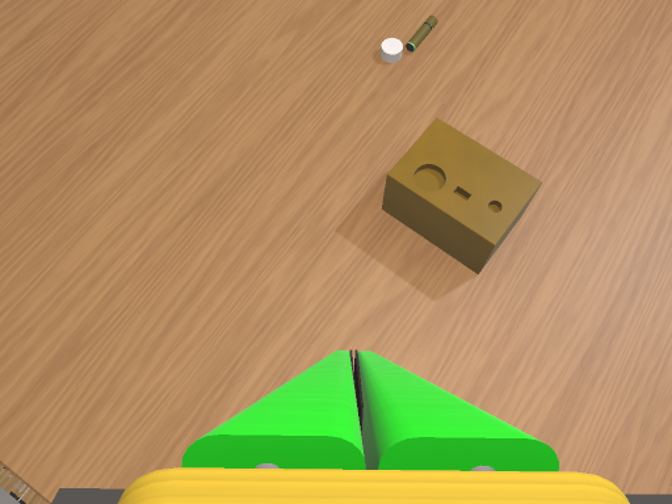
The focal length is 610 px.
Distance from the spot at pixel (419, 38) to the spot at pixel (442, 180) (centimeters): 18.7 cm
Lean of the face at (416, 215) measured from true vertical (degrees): 0°
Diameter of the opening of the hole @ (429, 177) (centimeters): 2.5 cm
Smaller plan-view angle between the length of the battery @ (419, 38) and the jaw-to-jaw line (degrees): 56°
